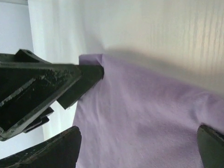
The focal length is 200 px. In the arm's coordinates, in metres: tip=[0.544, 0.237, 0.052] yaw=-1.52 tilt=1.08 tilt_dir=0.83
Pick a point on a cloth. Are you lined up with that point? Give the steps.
Cloth: at (145, 150)
Going straight down, the gripper lands at: (169, 121)
Gap right in the picture ≈ -0.031 m
Gap up in the picture ≈ -0.036 m
Picture right, in the arm's axes = (cos(yaw), sin(yaw)) = (cos(-1.52), sin(-1.52)) = (0.051, -0.999)
Picture up, in the arm's axes = (-sin(yaw), cos(yaw)) = (0.999, 0.051)
Move = gap right × picture right + gap up × picture up = -0.031 × (0.051, -0.999) + (-0.036) × (0.999, 0.051) = (-0.038, 0.029) m
Target = tip + move = (0.544, 0.237) + (-0.038, 0.029) = (0.506, 0.266) m
Distance to move = √((-0.038)² + 0.029²) = 0.048 m
Lined up (within 0.02 m)? 0.048 ≥ 0.02, so no
